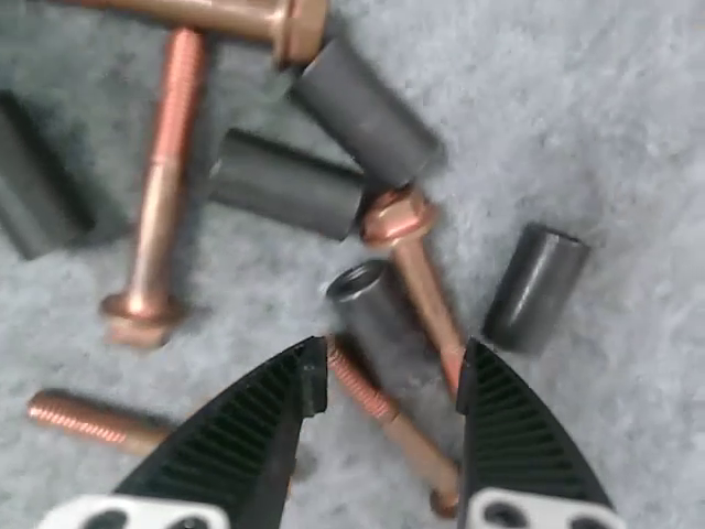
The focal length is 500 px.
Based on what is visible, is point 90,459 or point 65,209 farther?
point 90,459

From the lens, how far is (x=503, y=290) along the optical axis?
0.14 metres

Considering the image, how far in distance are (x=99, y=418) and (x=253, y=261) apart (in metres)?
0.06

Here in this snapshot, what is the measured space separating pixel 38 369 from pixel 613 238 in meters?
0.17

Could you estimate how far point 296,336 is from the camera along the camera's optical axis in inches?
5.71

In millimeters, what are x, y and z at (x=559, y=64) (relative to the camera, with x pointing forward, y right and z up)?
(132, 52, 53)

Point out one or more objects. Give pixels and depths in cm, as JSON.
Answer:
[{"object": "lone sleeve", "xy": [535, 288], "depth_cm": 13.5}, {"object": "flanged bolt", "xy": [422, 276], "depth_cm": 13.3}, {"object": "short sleeve", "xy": [368, 301], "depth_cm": 12.7}]

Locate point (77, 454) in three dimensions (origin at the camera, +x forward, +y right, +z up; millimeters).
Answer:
(146, -84, -56)

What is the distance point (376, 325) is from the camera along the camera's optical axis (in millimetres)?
131

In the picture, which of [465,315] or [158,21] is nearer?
[158,21]

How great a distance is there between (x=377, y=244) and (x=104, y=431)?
3.57 inches

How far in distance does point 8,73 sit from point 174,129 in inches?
1.59

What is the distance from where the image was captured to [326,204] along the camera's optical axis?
117 mm

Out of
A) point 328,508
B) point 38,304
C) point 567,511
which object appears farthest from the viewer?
point 328,508

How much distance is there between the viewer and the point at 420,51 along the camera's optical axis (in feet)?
0.41

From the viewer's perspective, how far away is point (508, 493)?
75mm

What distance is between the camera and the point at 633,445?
179mm

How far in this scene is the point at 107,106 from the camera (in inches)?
4.66
